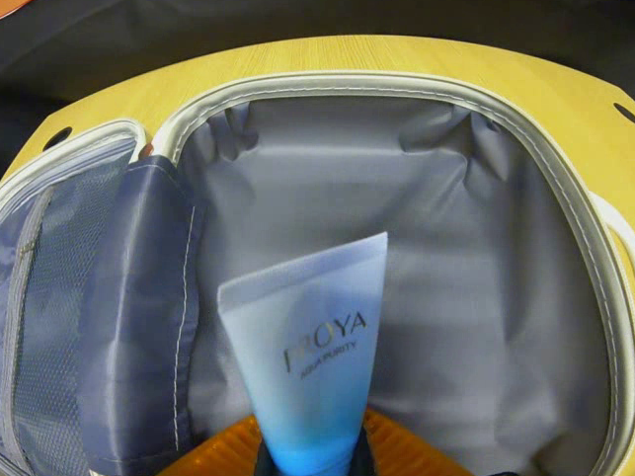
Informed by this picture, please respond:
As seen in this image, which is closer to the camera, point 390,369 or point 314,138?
point 390,369

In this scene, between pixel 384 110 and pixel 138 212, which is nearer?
pixel 138 212

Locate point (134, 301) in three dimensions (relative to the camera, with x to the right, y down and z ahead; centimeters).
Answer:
(-7.6, 2.7, 11.2)

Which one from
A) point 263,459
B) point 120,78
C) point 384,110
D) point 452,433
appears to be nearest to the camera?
point 263,459

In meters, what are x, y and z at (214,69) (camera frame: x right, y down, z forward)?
(-0.126, -0.246, 0.326)

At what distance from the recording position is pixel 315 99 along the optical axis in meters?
0.160

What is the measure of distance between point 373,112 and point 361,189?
53 mm

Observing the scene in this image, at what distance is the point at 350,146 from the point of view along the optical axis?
0.189 m

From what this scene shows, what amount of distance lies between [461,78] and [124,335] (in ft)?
1.228

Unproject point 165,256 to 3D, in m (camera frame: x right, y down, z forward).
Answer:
(-0.072, 0.008, 0.135)

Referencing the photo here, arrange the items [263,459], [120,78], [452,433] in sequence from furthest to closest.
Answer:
[120,78]
[452,433]
[263,459]

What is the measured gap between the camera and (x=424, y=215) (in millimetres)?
178

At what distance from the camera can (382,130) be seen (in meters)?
0.177

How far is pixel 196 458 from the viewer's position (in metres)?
0.080

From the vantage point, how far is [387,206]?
0.592 ft

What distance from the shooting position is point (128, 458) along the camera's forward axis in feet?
0.237

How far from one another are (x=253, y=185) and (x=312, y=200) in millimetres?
39

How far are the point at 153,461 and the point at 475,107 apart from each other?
9.84 inches

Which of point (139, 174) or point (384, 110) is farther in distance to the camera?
point (384, 110)

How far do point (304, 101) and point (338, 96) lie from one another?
19 mm

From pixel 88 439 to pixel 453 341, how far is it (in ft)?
0.598

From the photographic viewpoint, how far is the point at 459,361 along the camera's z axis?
139mm

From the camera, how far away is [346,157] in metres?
0.191
